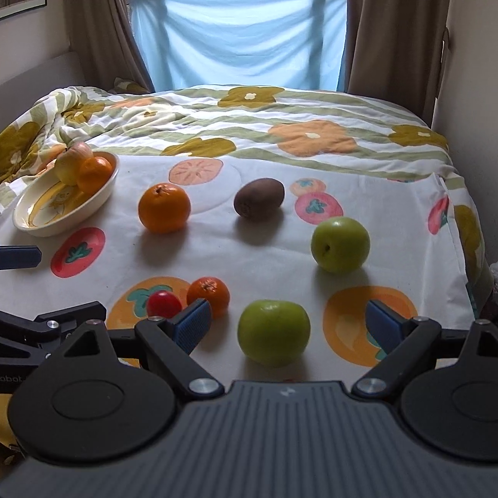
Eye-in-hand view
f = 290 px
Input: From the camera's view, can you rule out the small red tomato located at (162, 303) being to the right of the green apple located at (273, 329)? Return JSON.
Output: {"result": "yes"}
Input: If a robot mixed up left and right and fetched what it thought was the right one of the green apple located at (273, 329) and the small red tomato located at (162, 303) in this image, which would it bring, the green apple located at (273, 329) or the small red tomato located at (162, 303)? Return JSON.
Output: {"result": "the small red tomato"}
